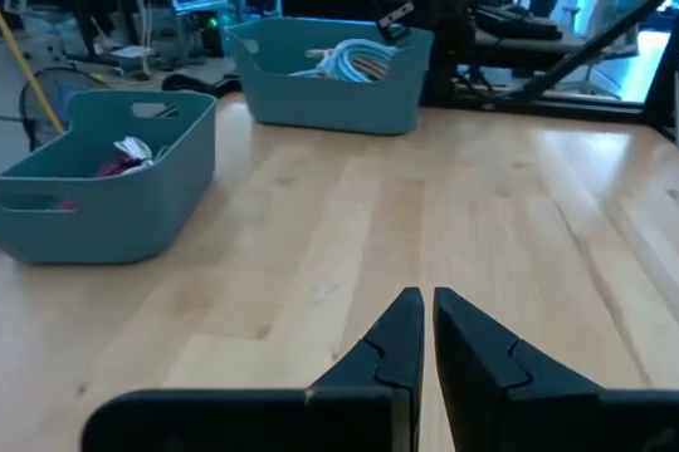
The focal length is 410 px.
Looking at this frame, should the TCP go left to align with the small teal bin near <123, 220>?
Yes.
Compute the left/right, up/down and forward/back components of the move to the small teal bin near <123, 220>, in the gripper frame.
20.1 cm to the left, 3.7 cm down and 17.9 cm forward.
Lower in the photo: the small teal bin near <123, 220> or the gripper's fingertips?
The gripper's fingertips.
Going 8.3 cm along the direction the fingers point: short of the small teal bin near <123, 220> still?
Yes.
